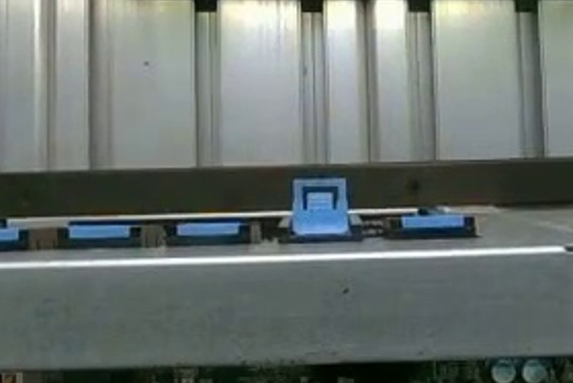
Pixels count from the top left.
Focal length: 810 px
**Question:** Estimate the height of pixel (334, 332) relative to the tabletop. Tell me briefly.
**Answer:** Measured up from the tabletop, pixel (334, 332) is at 174 mm.

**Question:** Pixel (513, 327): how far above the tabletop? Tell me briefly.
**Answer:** Pixel (513, 327) is 174 mm above the tabletop.

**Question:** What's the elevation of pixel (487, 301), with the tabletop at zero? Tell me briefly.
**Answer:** Relative to the tabletop, the height of pixel (487, 301) is 174 mm.

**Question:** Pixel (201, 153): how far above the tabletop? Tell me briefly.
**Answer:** Measured up from the tabletop, pixel (201, 153) is at 0 mm.

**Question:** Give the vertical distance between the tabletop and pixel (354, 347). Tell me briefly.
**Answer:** Pixel (354, 347) is 174 mm above the tabletop.

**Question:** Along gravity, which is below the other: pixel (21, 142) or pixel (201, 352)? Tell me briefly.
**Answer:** The one that's lower is pixel (21, 142).

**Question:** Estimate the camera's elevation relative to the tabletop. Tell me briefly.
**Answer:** The camera is 303 mm above the tabletop.

